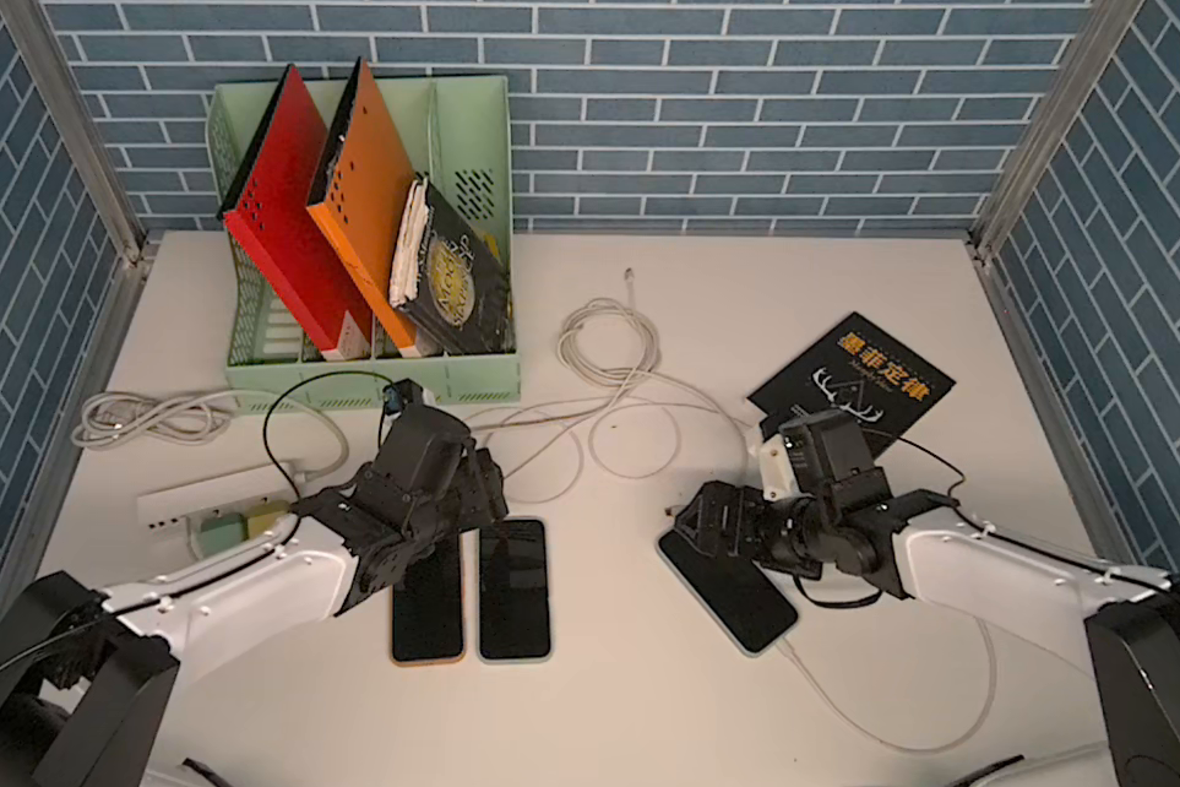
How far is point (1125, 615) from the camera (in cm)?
47.2
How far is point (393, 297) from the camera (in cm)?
90.8
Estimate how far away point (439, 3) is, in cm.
99.8
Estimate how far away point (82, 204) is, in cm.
116.2
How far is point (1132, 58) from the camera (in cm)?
99.3
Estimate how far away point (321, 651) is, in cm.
86.5
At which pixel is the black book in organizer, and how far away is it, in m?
(450, 289), 0.995 m
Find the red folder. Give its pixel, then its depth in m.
(268, 211), 0.866 m
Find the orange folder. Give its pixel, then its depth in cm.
(364, 169), 89.7 cm
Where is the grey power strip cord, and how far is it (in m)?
(190, 412), 0.993 m
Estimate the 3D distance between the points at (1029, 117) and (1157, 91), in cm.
18.1
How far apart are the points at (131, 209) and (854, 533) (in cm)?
100.3
